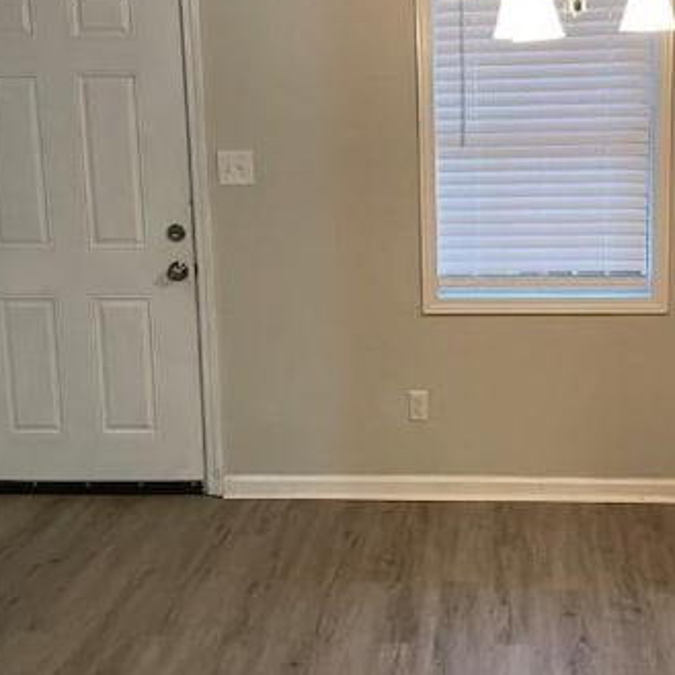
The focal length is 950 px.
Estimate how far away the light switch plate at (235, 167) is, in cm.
342.8
